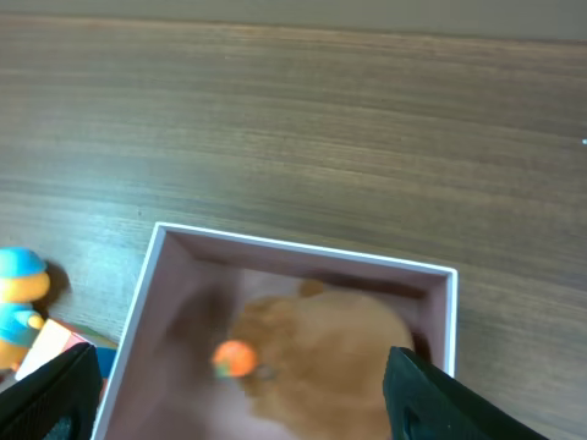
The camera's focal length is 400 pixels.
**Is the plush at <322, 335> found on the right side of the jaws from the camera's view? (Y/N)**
Y

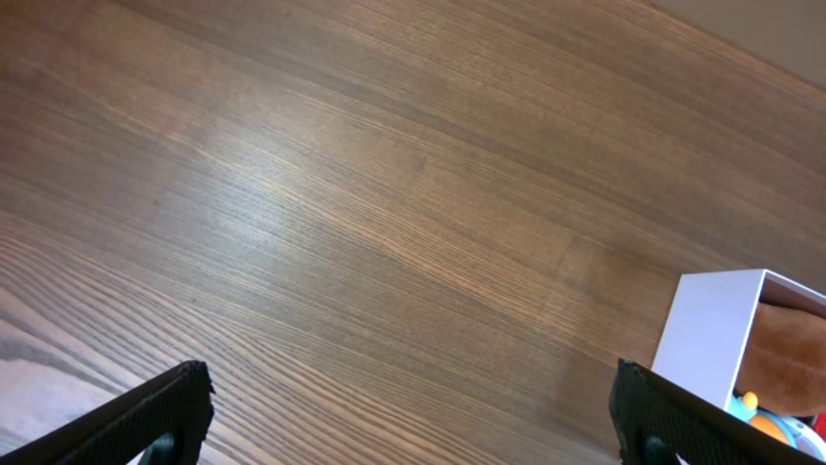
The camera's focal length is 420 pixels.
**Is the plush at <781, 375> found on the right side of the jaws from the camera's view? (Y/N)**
Y

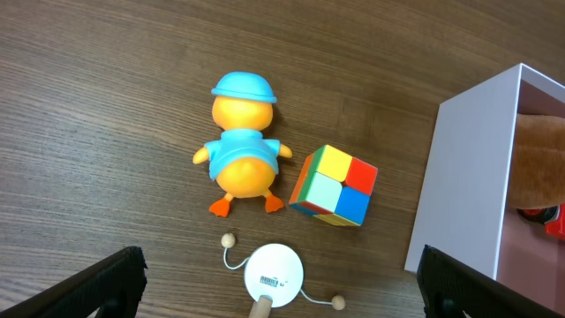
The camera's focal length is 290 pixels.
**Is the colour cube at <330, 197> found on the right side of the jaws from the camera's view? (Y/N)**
Y

